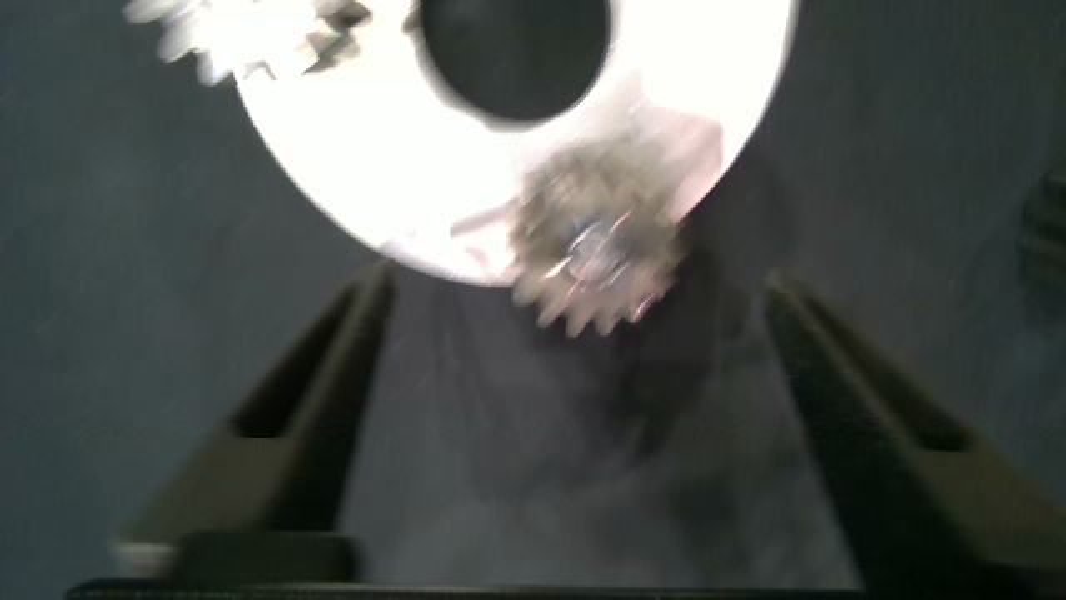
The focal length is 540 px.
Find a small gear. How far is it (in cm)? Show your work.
Pixel: (593, 234)
Edges: (512, 243), (675, 234)
Apparent size = √((675 - 512)² + (243 - 234)²) = 163 px
Actual size ≈ 3.5 cm
Depth = focal length × actual size / apparent size = 540 × 3.5 / 163 = 11.6 cm
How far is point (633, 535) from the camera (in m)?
0.216
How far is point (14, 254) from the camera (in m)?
0.156
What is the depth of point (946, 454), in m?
0.077
